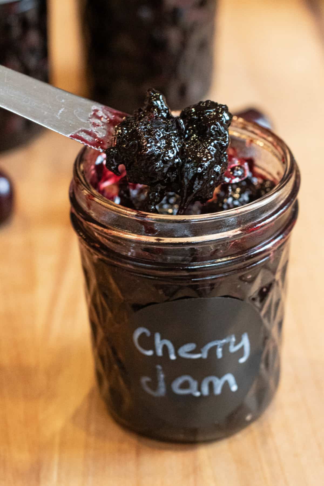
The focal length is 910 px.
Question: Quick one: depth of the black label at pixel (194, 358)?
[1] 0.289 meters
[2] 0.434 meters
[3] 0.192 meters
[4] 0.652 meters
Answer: [1] 0.289 meters

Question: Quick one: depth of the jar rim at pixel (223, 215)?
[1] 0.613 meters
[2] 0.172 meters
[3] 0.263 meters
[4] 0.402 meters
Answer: [3] 0.263 meters

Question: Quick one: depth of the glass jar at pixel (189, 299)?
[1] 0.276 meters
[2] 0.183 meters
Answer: [1] 0.276 meters

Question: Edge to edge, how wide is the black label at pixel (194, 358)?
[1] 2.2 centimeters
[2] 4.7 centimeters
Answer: [2] 4.7 centimeters

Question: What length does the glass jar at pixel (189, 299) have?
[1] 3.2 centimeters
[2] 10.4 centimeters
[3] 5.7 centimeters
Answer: [2] 10.4 centimeters

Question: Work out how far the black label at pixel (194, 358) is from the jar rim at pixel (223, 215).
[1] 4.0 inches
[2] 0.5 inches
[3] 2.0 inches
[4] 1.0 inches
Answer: [3] 2.0 inches

